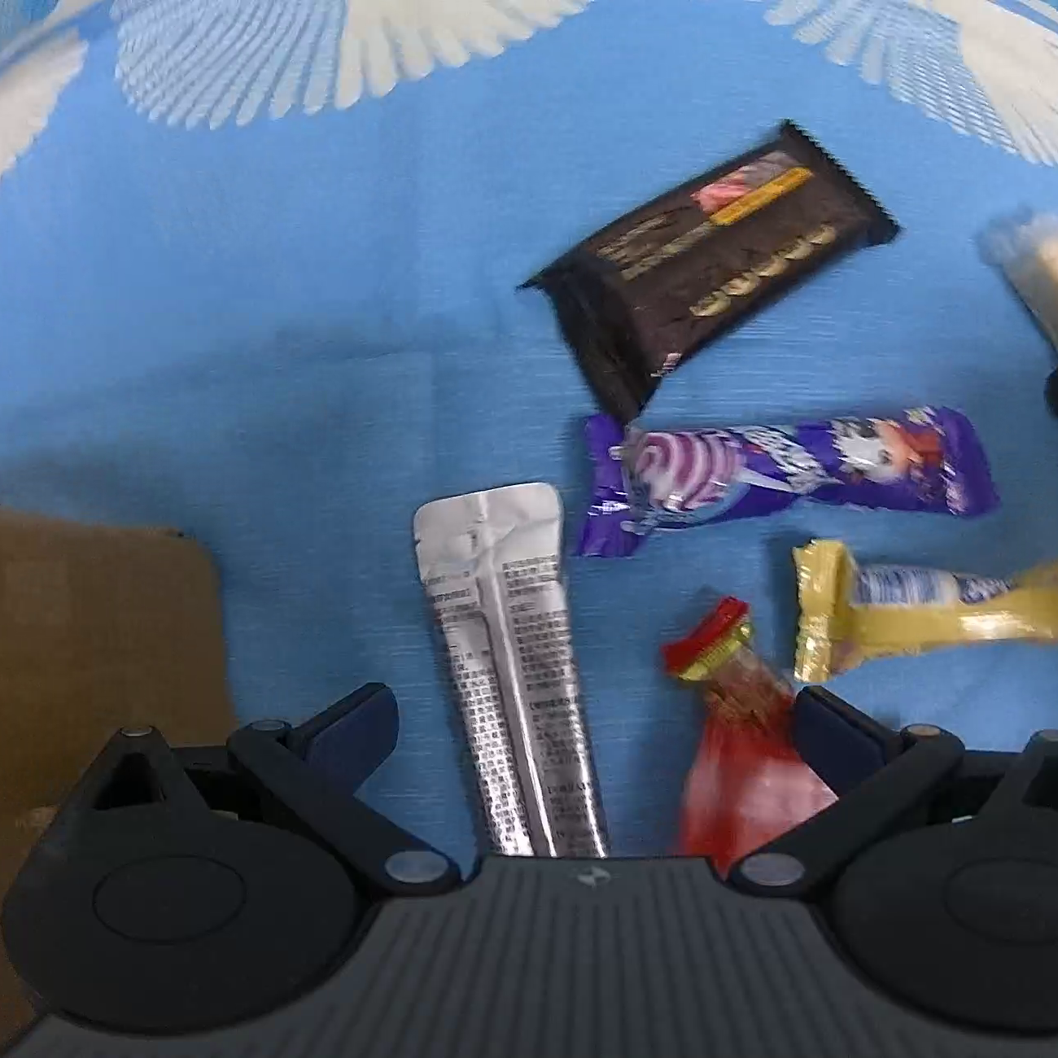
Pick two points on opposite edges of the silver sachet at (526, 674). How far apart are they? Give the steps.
True span ≈ 3.4 cm
Endpoints: (453, 684), (576, 668)
Span in the image = sqrt((576 - 453)^2 + (684 - 668)^2) = 124 px
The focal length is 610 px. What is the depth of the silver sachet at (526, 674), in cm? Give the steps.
Depth = focal length * true span / span in the image = 610 * 3.4 / 124 = 16.7 cm
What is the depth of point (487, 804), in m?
0.16
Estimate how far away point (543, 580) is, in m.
0.16
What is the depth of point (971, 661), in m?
0.17
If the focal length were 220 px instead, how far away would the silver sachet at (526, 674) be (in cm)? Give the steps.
Depth = focal length * true span / span in the image = 220 * 3.4 / 124 = 6.0 cm
